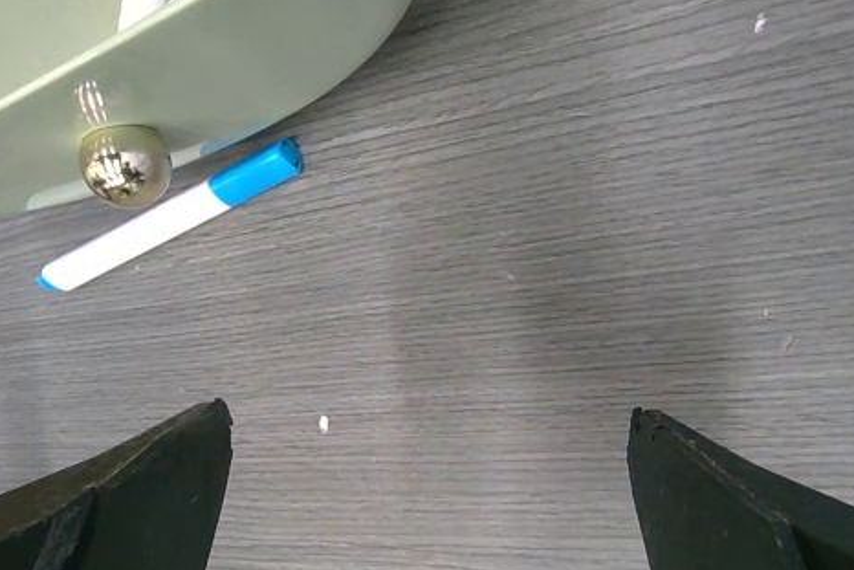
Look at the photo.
**Moving forward 0.03 metres along where it's aimed, does the hand stay short of the open pale green drawer at pixel (123, 50)? (Y/N)**
Y.

**Check: the open pale green drawer at pixel (123, 50) lies to the left of the end effector? (Y/N)**
Y.

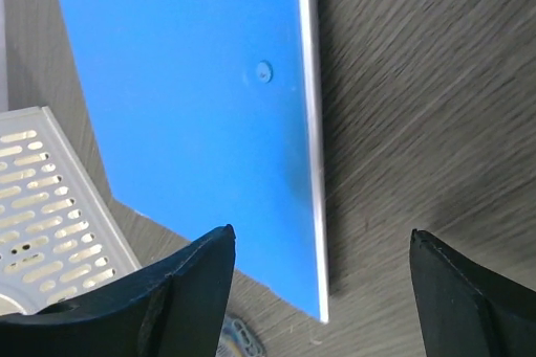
**Moving forward 0.2 metres along where it's aimed, does the hand stay short of the flat blue folder at pixel (178, 75)? (Y/N)**
N.

**Check: the flat blue folder at pixel (178, 75) lies to the left of the end effector? (Y/N)**
Y.

